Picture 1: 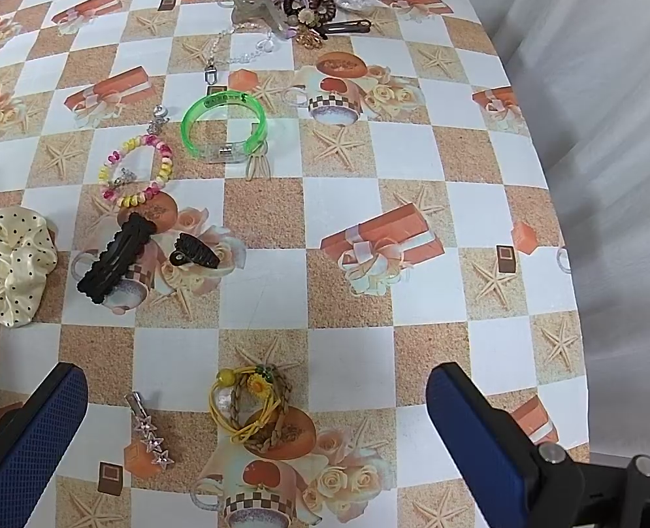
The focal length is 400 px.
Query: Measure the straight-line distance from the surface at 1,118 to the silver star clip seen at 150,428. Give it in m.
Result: 0.370 m
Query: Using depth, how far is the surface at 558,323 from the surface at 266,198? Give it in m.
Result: 0.287 m
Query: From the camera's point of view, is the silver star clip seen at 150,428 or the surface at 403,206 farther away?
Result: the surface at 403,206
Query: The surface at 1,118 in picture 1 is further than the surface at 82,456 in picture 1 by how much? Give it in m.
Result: 0.076 m
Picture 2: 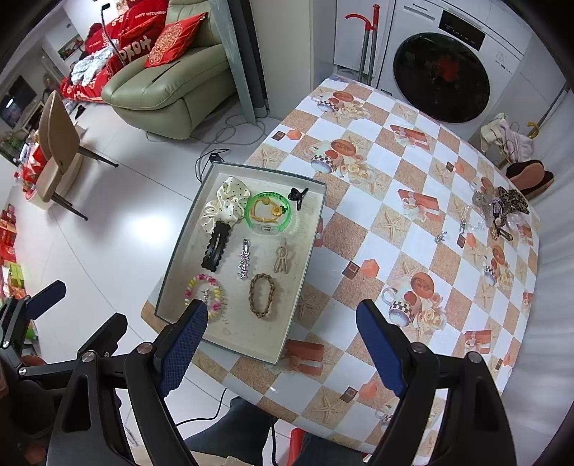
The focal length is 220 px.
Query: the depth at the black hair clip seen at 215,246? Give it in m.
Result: 0.347 m
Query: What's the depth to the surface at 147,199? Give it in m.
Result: 1.074 m
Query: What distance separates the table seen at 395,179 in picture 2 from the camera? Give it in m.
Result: 0.372 m
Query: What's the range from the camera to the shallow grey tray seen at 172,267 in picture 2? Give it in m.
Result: 0.331 m
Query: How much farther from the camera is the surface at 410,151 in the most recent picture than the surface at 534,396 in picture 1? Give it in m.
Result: 0.087 m
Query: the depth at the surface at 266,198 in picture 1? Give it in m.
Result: 0.325 m
